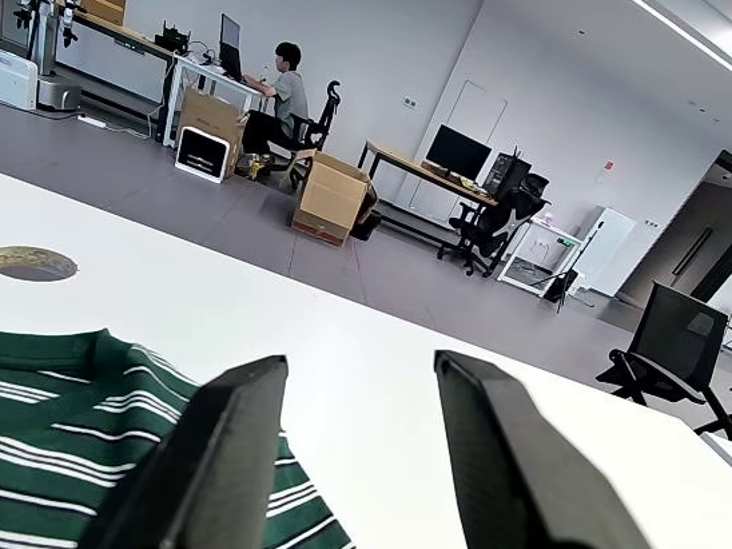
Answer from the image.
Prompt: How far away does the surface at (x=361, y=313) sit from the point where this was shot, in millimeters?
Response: about 455 mm

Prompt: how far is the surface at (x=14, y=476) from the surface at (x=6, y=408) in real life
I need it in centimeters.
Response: about 4.6 cm

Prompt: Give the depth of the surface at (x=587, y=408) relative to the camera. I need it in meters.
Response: about 0.517 m

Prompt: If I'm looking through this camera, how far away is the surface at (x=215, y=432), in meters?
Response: about 0.063 m

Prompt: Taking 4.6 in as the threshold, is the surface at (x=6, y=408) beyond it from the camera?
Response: yes

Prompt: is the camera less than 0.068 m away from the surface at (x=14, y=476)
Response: no

